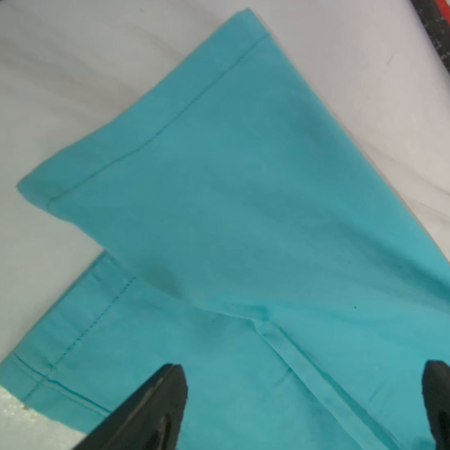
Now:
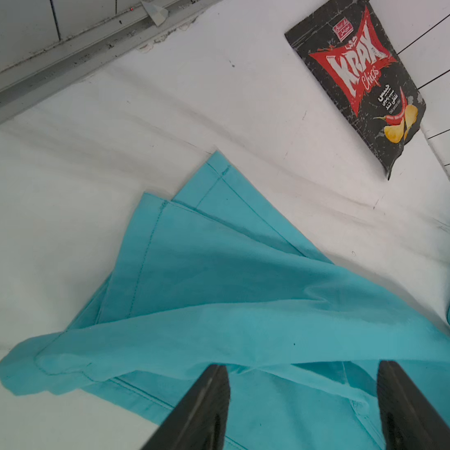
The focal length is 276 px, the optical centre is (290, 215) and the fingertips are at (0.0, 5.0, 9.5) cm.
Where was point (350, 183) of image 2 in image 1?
[441, 164]
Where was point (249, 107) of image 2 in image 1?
[314, 39]
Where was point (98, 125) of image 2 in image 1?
[94, 41]
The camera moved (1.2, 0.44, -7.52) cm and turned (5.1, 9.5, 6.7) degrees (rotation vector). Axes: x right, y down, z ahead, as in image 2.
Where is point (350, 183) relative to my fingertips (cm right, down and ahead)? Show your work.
In image 1: (441, 164)
Lens distortion: small
Corrected for the turn = (441, 164) rotated by (-5.1, -9.5, -6.7) degrees = (380, 178)
Parallax in x = 380 - 350 = 30 px
Pixels from centre = 380 - 290 = 90 px
Depth = (focal length · move right - pixels from centre · move ahead) / parallax = (276 · 1.2 - 90 · (-7.52)) / 30 = (331.2 - (-676.8)) / 30 = 1008 / 30 = 33.6 cm
Right of the camera ≈ 7.4 cm
Down from the camera ≈ -3.6 cm
From the fingertips = (right, down, depth) - fingertips = (7.4, -3.6, 33.6) - (0.0, 5.0, 9.5) = (7.4, -8.6, 24.1) cm
Would closing now pinch that exact spot? no
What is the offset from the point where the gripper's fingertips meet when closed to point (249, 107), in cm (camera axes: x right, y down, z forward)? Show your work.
In image 1: (314, 39)
Lens distortion: small
Corrected for the turn = (314, 39) rotated by (-5.1, -9.5, -6.7) degrees = (250, 72)
Parallax in y = 72 - 107 = -35 px
Pixels from centre = 72 - 215 = -143 px
Depth = (focal length · move down - pixels from centre · move ahead) / parallax = (276 · 0.44 - (-143) · (-7.52)) / (-35) = (121.44 - 1075.36) / (-35) = -953.92 / (-35) = 27.3 cm
Right of the camera ≈ -4.0 cm
Down from the camera ≈ -10.0 cm
From the fingertips = (right, down, depth) - fingertips = (-4.0, -10.0, 27.3) - (0.0, 5.0, 9.5) = (-4.0, -15.0, 17.8) cm
Would closing now pinch that exact spot? no
